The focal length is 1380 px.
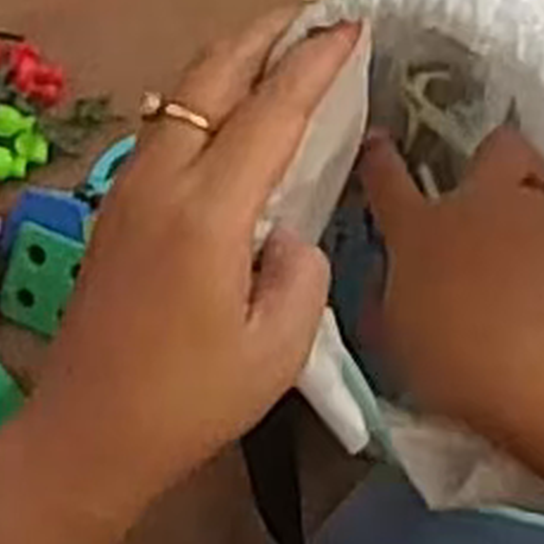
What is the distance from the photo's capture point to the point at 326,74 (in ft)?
1.319

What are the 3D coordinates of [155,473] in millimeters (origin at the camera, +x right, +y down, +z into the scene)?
(-33, 56, 382)

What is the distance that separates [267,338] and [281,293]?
1.7 cm

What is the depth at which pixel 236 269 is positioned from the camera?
0.387 metres

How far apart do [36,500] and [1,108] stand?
0.385m

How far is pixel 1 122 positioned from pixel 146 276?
0.376 meters

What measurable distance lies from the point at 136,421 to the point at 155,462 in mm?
13

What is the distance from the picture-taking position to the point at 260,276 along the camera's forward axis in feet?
1.373

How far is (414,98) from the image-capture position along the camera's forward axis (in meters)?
0.613

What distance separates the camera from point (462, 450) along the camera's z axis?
47.6 cm

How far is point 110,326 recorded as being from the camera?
379 millimetres

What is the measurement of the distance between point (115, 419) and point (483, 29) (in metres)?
0.158

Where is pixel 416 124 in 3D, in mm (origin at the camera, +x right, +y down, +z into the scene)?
(63, -64, 613)

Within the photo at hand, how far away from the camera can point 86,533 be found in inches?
15.08

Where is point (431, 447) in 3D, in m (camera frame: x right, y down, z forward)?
(0.055, 0.061, 0.477)

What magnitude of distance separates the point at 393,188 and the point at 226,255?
0.572 ft

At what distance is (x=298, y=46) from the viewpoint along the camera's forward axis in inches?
16.06

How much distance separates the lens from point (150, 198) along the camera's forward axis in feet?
1.261
